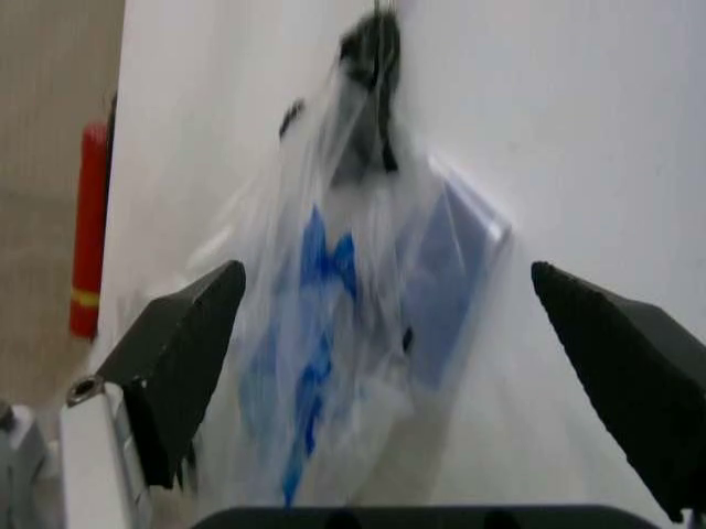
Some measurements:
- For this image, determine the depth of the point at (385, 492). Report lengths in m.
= 0.294
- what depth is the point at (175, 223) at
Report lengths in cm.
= 59.1
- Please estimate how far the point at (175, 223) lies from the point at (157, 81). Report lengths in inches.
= 9.2
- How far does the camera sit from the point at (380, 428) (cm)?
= 30.0
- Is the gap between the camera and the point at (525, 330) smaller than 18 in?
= Yes.
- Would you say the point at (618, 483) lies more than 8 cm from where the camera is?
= Yes.
